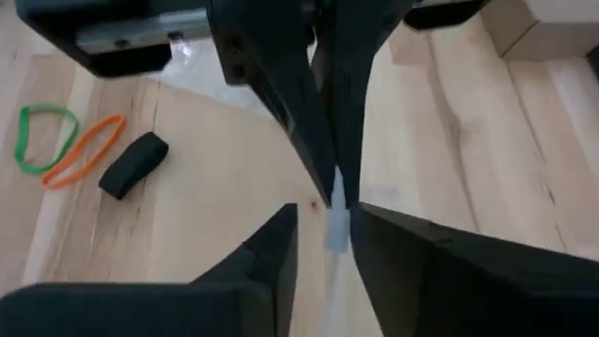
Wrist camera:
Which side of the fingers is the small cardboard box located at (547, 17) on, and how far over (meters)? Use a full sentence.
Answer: The sideways correction needed to align the end effector with the small cardboard box located at (547, 17) is 0.235 meters right.
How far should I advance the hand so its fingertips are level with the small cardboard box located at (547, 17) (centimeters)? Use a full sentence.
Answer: The approach-axis offset between the TCP and the small cardboard box located at (547, 17) is 24.2 centimeters.
